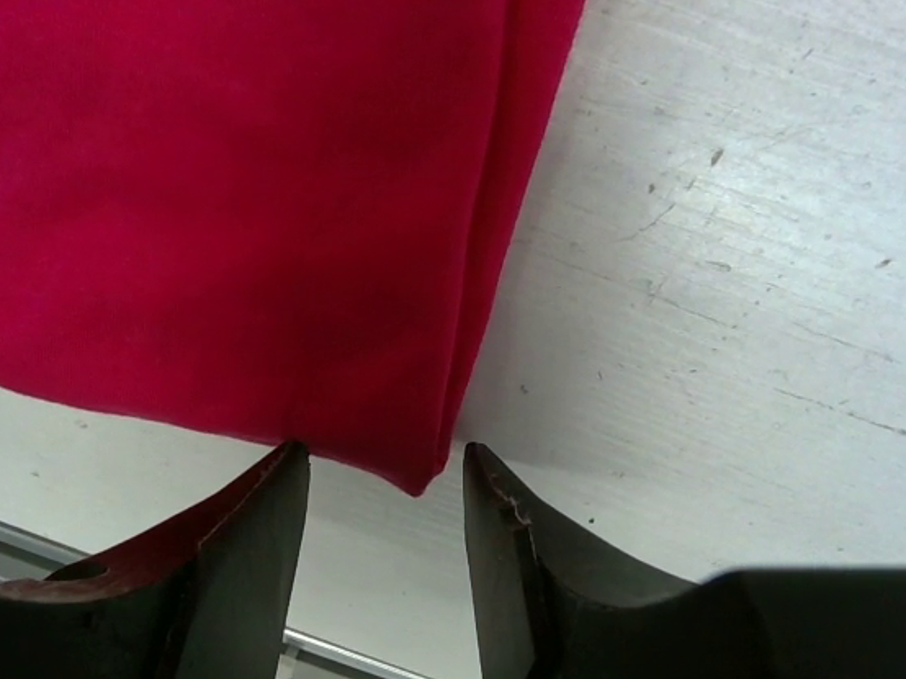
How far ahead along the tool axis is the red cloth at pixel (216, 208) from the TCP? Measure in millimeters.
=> 24 millimetres.
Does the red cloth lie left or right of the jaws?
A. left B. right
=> A.
